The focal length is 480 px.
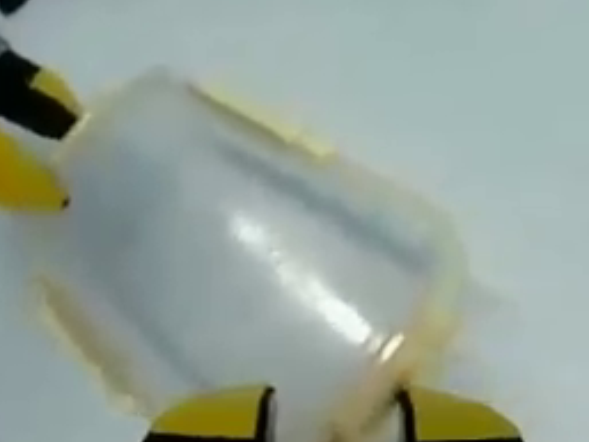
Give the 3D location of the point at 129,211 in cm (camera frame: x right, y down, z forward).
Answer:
(-9.9, -0.4, 28.0)

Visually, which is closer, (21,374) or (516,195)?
(516,195)

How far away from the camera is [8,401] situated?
0.854ft

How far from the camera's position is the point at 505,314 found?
7.39 inches

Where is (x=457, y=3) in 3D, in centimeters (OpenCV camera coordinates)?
(9.7, -12.9, 25.8)

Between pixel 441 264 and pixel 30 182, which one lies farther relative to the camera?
pixel 441 264

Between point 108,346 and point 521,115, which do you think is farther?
point 108,346

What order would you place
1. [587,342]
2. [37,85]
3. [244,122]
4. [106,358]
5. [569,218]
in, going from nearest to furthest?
1. [587,342]
2. [569,218]
3. [37,85]
4. [106,358]
5. [244,122]

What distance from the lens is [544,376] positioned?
172 mm

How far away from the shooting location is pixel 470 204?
211 millimetres

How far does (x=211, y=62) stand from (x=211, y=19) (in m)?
0.05

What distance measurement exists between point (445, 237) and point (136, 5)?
0.33 m

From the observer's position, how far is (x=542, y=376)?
0.565ft

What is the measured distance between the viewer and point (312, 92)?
10.53 inches

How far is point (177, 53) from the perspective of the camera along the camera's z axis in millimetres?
324

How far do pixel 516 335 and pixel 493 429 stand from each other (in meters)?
0.11

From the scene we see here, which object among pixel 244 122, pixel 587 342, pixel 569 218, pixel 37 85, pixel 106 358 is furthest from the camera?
pixel 244 122

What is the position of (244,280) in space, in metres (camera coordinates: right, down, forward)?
(-0.025, 0.029, 0.237)

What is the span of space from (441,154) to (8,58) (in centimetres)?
22.6

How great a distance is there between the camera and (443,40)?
25.1 centimetres

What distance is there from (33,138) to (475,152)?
0.33 meters

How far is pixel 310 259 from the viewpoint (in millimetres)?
229

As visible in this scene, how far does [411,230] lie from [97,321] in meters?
0.18
